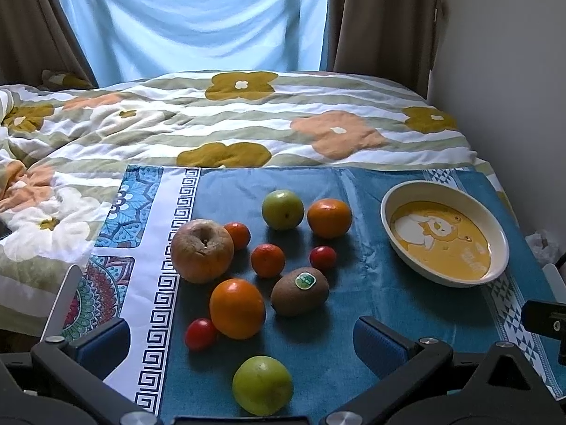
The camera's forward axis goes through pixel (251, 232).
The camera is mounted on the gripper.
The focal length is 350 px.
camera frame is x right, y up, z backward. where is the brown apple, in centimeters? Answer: [-4.1, -1.0, -36.4]
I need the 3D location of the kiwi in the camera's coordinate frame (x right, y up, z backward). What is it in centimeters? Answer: [6.0, -5.1, -35.1]
